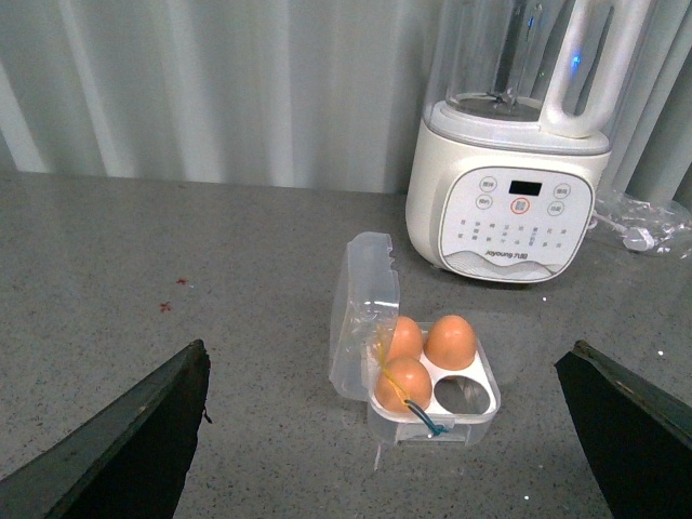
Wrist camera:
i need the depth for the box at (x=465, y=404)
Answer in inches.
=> Roughly 12.8 inches.
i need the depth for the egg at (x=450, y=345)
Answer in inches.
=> Roughly 13.5 inches.
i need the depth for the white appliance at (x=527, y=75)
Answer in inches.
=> Roughly 20.0 inches.
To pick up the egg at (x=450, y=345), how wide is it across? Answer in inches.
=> About 1.5 inches.
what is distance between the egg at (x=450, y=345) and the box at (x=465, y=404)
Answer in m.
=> It's about 0.046 meters.
